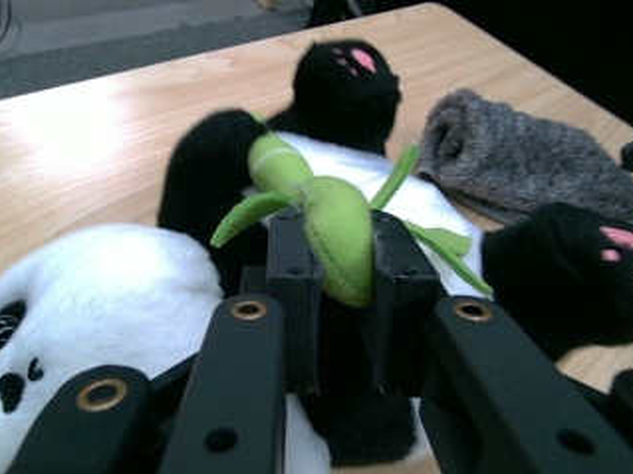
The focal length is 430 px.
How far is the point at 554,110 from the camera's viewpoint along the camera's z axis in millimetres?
463

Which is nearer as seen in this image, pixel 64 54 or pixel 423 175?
pixel 423 175

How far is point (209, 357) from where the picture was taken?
6.2 cm

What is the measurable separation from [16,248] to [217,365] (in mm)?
217

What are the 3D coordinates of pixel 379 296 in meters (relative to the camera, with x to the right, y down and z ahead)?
(0.013, 0.012, 0.088)

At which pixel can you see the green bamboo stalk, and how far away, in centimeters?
(336,223), 9.8 centimeters

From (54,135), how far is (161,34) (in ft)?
4.743

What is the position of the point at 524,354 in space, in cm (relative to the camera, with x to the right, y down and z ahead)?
(3.0, 1.7, 6.5)

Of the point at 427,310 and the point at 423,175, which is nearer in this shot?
the point at 427,310

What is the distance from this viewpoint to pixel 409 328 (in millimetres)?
83

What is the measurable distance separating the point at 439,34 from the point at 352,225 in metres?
0.490

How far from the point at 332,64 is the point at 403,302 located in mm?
121

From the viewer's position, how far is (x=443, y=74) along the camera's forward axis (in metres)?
0.456

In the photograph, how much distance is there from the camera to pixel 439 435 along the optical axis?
76mm

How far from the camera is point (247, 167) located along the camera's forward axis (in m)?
0.163

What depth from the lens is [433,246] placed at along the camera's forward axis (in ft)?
0.423

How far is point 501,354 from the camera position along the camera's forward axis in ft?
0.213

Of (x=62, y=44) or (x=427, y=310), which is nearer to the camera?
(x=427, y=310)
